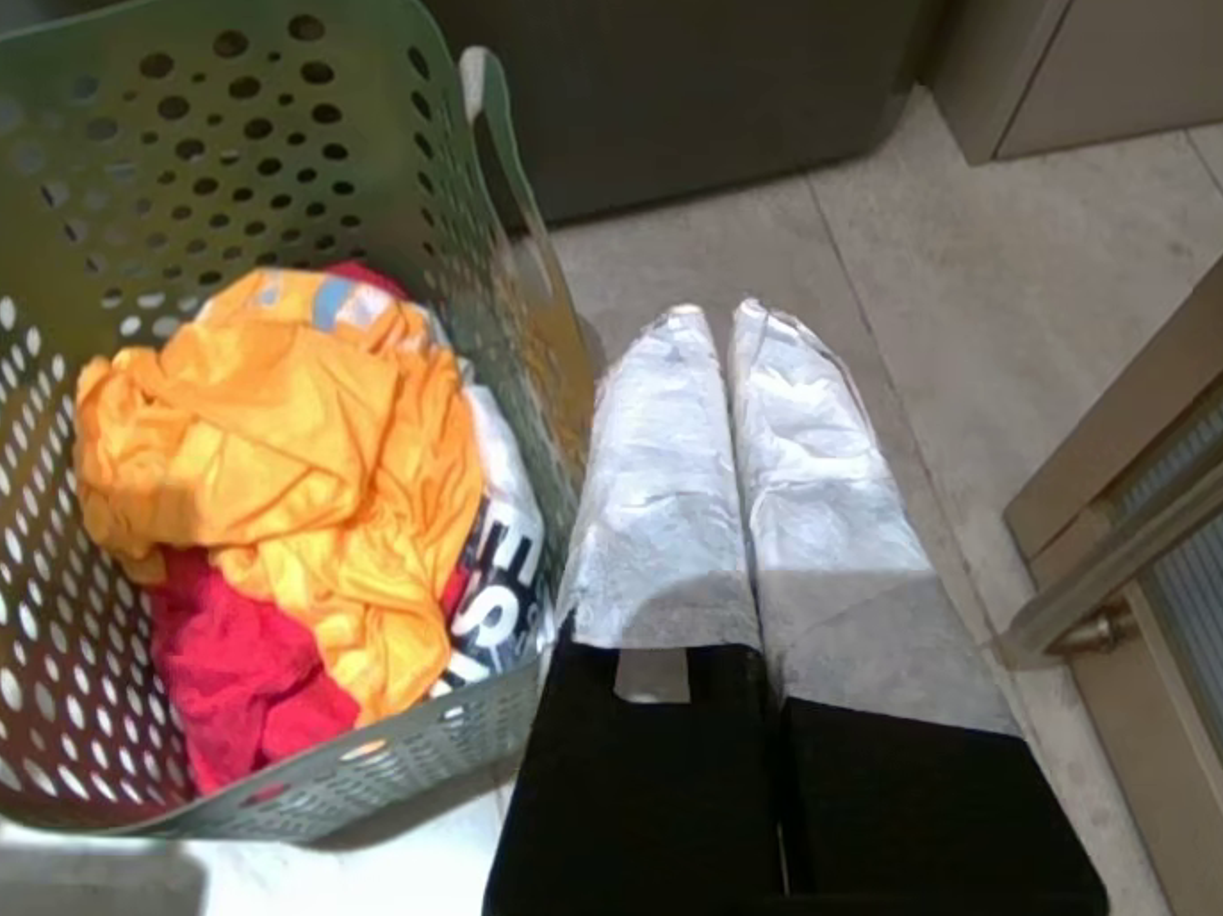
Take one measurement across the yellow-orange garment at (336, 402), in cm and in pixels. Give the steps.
True size ≈ 19.3 cm
Edge pixels: (225, 577), (401, 302)
Size in the image = √((401 - 225)² + (577 - 302)²) = 326 px
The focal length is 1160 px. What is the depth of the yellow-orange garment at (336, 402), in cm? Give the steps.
Depth = focal length · true size / size in the image = 1160 · 19.3 / 326 = 68.7 cm
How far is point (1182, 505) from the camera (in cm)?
49.4
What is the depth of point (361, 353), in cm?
68.2
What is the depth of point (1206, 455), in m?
0.477
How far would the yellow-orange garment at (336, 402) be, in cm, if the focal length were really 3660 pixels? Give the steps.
Depth = focal length · true size / size in the image = 3660 · 19.3 / 326 = 216.7 cm
